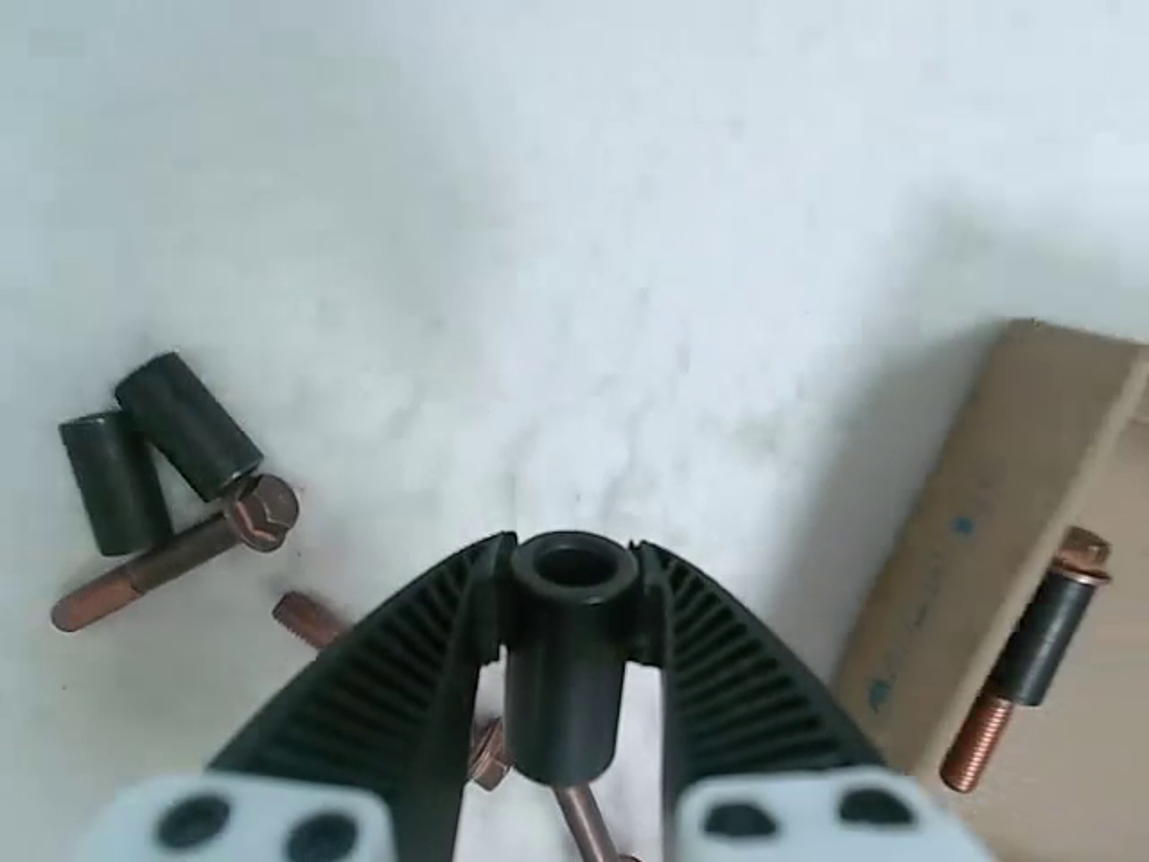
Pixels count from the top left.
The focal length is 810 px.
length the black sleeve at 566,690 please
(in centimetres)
About 4.1 cm, I think.
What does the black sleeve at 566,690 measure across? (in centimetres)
It measures about 1.8 cm.
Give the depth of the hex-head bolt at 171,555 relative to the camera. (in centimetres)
It's 20.0 cm away.
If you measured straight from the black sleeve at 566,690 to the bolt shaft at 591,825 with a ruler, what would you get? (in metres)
About 0.114 m.
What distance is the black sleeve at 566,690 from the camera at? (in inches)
Roughly 4.8 in.
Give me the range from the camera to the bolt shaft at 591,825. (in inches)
8.5 in or so.
